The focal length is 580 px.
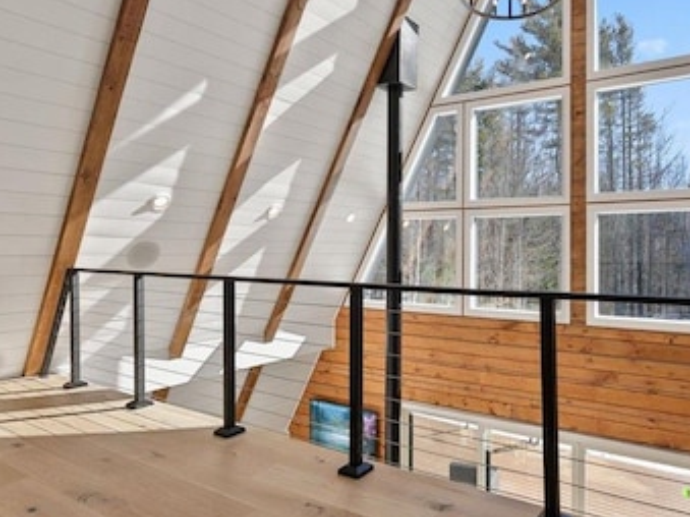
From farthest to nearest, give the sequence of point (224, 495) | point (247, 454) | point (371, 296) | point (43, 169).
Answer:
point (371, 296) → point (43, 169) → point (247, 454) → point (224, 495)

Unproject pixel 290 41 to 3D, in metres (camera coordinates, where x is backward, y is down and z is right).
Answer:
(-4.03, -1.46, -0.34)

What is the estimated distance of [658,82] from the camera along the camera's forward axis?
4640 mm

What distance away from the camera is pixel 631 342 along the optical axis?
474 centimetres

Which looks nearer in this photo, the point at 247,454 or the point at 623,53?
the point at 247,454

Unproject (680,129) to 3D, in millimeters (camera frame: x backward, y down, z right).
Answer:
(-4544, -1112, 2879)

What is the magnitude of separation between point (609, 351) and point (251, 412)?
14.0ft

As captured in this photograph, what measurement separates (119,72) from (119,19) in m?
0.27

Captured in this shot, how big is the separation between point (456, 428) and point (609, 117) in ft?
11.3

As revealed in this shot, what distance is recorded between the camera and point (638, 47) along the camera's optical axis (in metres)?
4.76

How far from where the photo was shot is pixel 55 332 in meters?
4.36

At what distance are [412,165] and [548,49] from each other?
1.87m

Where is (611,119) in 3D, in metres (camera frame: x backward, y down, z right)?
(-4.93, -1.27, 2.43)

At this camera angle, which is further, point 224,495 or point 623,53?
point 623,53

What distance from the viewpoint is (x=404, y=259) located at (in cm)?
653

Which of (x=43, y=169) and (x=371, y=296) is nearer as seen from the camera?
(x=43, y=169)

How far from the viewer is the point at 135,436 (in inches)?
127

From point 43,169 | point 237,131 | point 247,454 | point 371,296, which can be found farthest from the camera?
point 371,296

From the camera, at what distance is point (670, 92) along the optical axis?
4.59 metres

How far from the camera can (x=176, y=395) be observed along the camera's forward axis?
20.4ft

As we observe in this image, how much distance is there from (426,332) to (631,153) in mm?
2780

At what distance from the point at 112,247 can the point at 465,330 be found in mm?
3310

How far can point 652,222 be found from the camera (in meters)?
4.67
